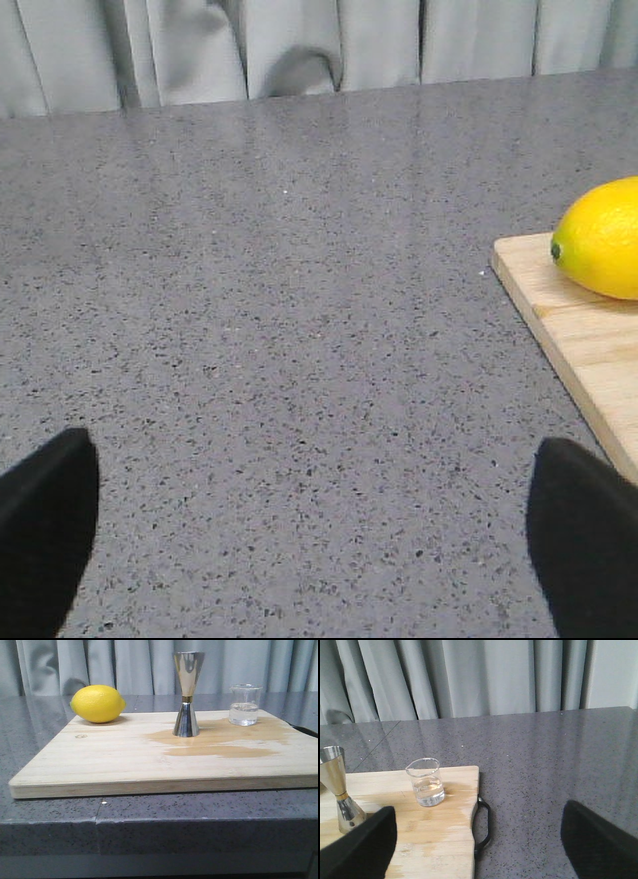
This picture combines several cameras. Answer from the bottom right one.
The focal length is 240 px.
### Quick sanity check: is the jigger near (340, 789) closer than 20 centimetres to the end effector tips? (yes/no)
no

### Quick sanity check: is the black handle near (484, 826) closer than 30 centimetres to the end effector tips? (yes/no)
yes

